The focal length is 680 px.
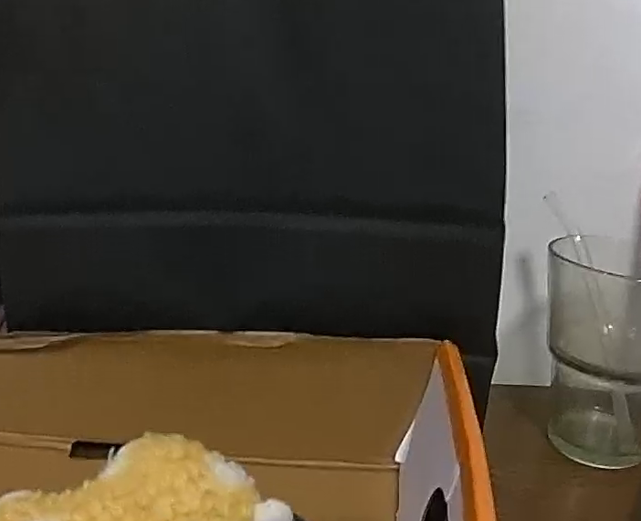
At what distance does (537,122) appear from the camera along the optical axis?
1.298ft

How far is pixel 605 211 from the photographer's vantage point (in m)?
0.41

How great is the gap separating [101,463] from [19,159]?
6.40 inches

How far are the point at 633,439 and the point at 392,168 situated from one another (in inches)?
7.29

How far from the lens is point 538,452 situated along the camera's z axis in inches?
13.53

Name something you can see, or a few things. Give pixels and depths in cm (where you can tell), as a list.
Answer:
- black paper bag (248, 57): 29.8 cm
- glass (614, 358)
- orange cardboard box (472, 459): 20.5 cm

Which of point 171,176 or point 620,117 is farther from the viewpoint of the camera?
point 620,117

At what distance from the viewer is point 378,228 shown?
30.2 centimetres

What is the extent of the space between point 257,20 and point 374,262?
12.2 cm

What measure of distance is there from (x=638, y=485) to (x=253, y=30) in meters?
0.29

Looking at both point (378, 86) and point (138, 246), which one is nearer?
point (378, 86)

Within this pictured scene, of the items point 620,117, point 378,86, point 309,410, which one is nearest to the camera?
point 378,86

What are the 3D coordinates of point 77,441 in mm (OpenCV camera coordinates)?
(-128, 93, 333)

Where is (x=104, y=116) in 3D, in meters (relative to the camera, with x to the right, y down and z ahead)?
(-0.101, -0.072, 0.312)

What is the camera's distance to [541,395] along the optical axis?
408mm

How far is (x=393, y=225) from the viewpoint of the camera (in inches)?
11.82

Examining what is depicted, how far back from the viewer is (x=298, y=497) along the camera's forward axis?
30.0cm

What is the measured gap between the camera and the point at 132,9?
30.0cm
